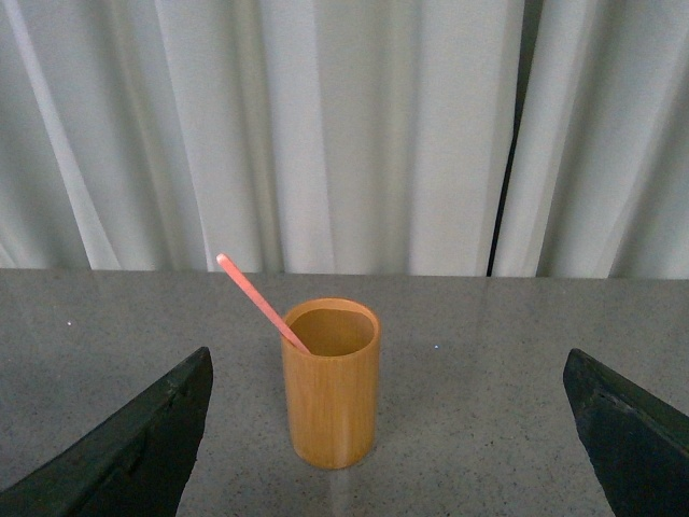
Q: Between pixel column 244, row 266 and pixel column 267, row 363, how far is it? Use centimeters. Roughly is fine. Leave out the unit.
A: 22
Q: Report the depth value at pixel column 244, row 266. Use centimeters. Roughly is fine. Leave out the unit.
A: 67
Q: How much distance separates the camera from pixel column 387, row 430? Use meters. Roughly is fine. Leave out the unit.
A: 0.41
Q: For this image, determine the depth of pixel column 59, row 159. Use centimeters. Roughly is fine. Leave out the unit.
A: 57
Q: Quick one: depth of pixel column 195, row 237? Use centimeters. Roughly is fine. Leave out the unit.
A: 67
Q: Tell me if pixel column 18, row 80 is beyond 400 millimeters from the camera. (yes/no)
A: yes
